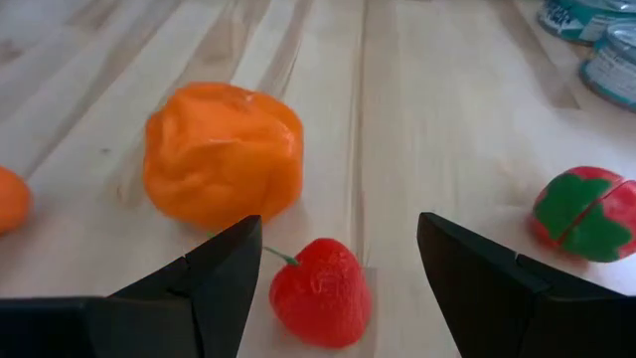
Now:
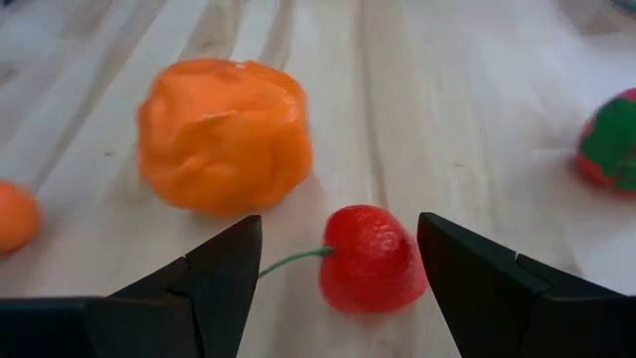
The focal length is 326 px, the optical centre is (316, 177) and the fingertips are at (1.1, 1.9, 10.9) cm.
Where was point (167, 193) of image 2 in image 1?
[165, 203]
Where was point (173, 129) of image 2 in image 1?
[181, 148]
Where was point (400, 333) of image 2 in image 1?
out of view
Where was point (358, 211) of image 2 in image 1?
[326, 244]
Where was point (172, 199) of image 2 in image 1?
[168, 208]
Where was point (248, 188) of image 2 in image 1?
[240, 209]
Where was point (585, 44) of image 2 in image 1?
[554, 116]
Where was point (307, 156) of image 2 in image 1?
[297, 188]
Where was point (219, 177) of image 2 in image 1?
[215, 196]
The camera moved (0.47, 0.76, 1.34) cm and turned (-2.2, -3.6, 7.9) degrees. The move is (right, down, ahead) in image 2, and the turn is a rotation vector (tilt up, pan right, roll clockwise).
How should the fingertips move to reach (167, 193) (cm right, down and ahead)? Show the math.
Same point in image 1: (165, 203)
Lens distortion: small
Without the rotation = (165, 203) rotated by (2.2, 3.6, -7.9) degrees = (194, 208)
Disparity in x = 194 - 167 = 27 px
Pixels from centre = 194 - 316 = -122 px
Depth = (focal length * move right - pixels from centre * move ahead) / disparity = (326 * 0.47 - (-122) * 1.34) / 27 = (153.22 - (-163.48)) / 27 = 316.7 / 27 = 11.7 cm
Right of the camera = (x - centre x) * depth / focal length = (167 - 316) * 11.7 / 326 = -5.3 cm
Down from the camera = (y - centre y) * depth / focal length = (193 - 177) * 11.7 / 326 = 0.6 cm
Offset = (right, down, depth) - fingertips = (-5.3, 0.6, 11.7) - (1.1, 1.9, 10.9) = (-6.4, -1.3, 0.8) cm
Between the fingers? no
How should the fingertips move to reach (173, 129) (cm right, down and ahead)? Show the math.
Same point in image 1: (181, 148)
Lens distortion: small
Without the rotation = (181, 148) rotated by (2.2, 3.6, -7.9) degrees = (201, 153)
Disparity in x = 201 - 173 = 28 px
Pixels from centre = 201 - 316 = -115 px
Depth = (focal length * move right - pixels from centre * move ahead) / disparity = (326 * 0.47 - (-115) * 1.34) / 28 = (153.22 - (-154.1)) / 28 = 307.32 / 28 = 11.0 cm
Right of the camera = (x - centre x) * depth / focal length = (173 - 316) * 11.0 / 326 = -4.8 cm
Down from the camera = (y - centre y) * depth / focal length = (129 - 177) * 11.0 / 326 = -1.6 cm
Offset = (right, down, depth) - fingertips = (-4.8, -1.6, 11.0) - (1.1, 1.9, 10.9) = (-5.9, -3.5, 0.1) cm
Between the fingers? no
